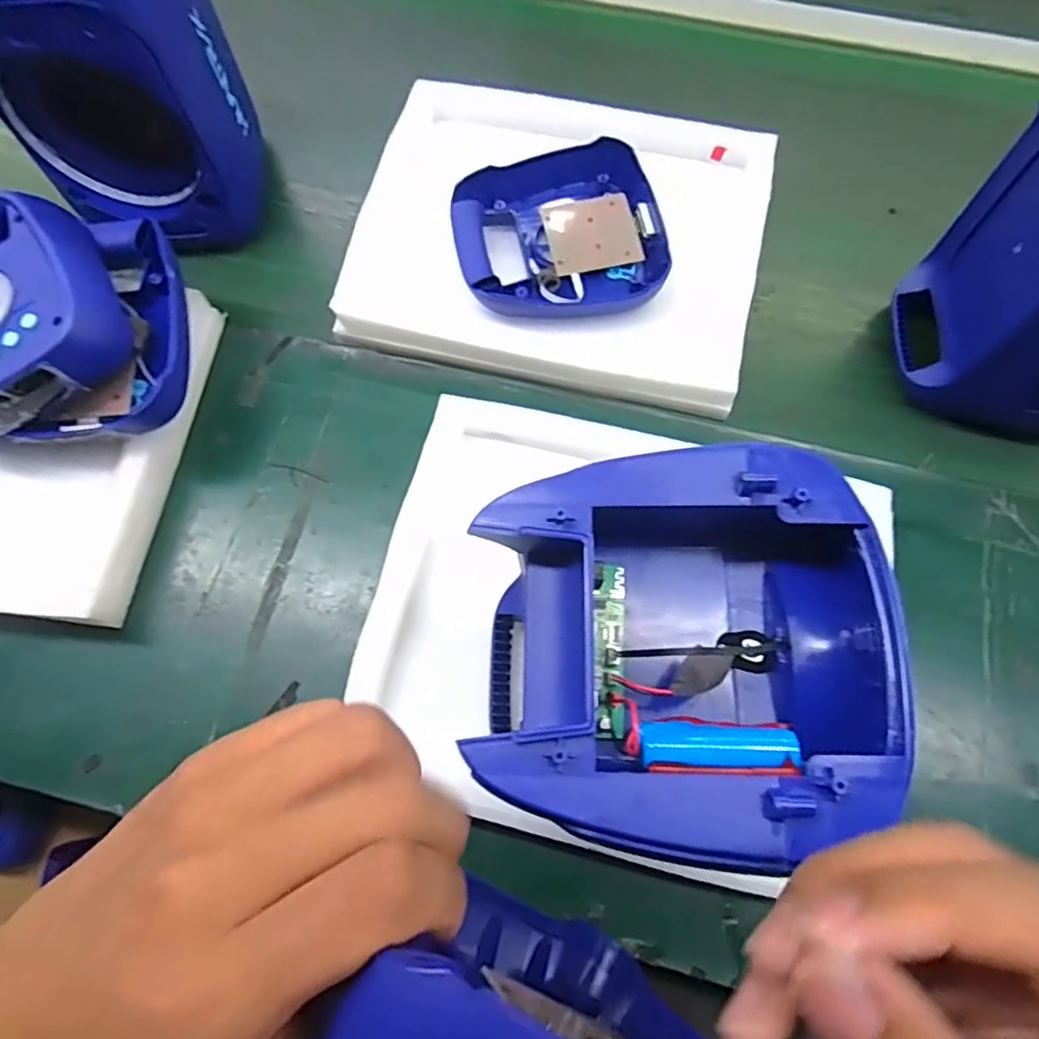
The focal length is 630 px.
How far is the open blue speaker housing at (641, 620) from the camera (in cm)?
27.4
